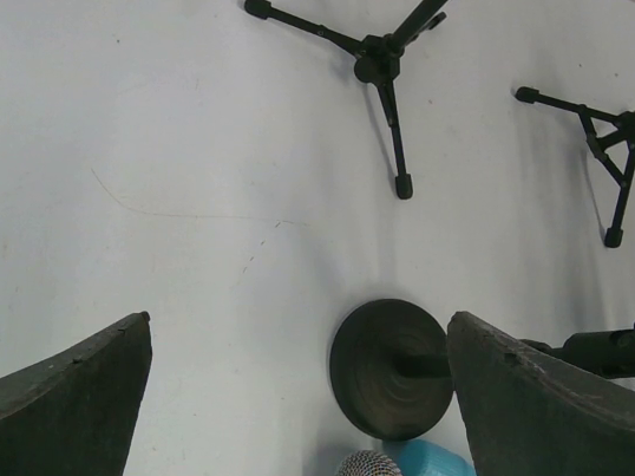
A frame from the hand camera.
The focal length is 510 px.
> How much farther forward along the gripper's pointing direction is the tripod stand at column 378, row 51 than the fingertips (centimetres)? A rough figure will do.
Something like 33 cm.
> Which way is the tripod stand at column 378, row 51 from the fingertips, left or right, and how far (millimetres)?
66 mm right to line up with the tripod stand at column 378, row 51.
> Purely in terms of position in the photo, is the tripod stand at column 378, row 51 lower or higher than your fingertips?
The tripod stand at column 378, row 51 is higher in the photo.
